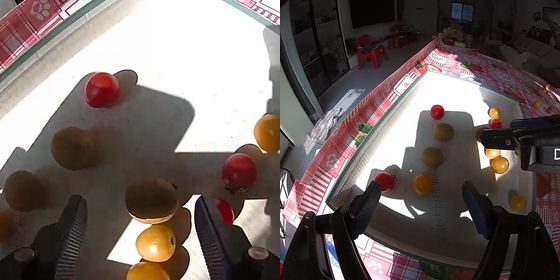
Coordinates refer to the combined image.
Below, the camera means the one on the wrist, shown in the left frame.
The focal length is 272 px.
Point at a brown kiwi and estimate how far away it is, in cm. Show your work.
Pixel: (151, 200)
Opposite edges: (125, 204), (179, 199)
Size in the image = sqrt((179 - 125)**2 + (204 - 199)**2) = 54 px
Actual size ~ 2.7 cm
Depth = focal length * actual size / size in the image = 272 * 2.7 / 54 = 13.6 cm
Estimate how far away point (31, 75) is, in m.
0.187
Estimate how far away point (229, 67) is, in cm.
17.6
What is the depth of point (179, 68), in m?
0.181
